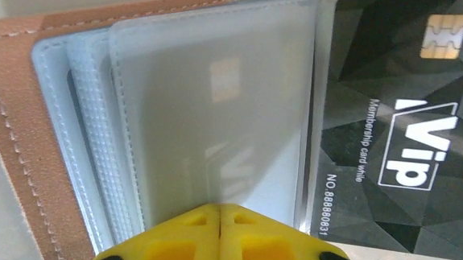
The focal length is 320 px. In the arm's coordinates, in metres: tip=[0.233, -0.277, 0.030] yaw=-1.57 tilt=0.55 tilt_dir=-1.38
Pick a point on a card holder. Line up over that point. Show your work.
Card holder: at (6, 151)
Spot straight below the gripper: (201, 198)
Error right in the image ~ -0.047 m
Error up in the image ~ 0.033 m
Image right, in the arm's axes = (cos(yaw), sin(yaw)) = (cos(-1.57), sin(-1.57)) = (0.001, -1.000)
Image up, in the arm's axes = (-sin(yaw), cos(yaw)) = (1.000, 0.001)
Move = error right * image right + error up * image up = -0.047 * (0.001, -1.000) + 0.033 * (1.000, 0.001) = (0.033, 0.047) m
Goal = tip + move = (0.233, -0.277) + (0.033, 0.047) = (0.266, -0.230) m
Distance to move = sqrt(0.033**2 + 0.047**2) = 0.057 m
Lined up already (within 0.02 m)? 0.057 >= 0.02, so no
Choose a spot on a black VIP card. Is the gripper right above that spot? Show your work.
Black VIP card: at (392, 119)
Spot straight below the gripper: (201, 198)
Error right in the image ~ 0.048 m
Error up in the image ~ 0.028 m
Image right, in the arm's axes = (cos(yaw), sin(yaw)) = (cos(-1.57), sin(-1.57)) = (0.001, -1.000)
Image up, in the arm's axes = (-sin(yaw), cos(yaw)) = (1.000, 0.001)
Move = error right * image right + error up * image up = 0.048 * (0.001, -1.000) + 0.028 * (1.000, 0.001) = (0.028, -0.048) m
Goal = tip + move = (0.233, -0.277) + (0.028, -0.048) = (0.261, -0.325) m
Distance to move = sqrt(0.028**2 + (-0.048)**2) = 0.056 m
Lined up (within 0.02 m)? 0.056 >= 0.02, so no
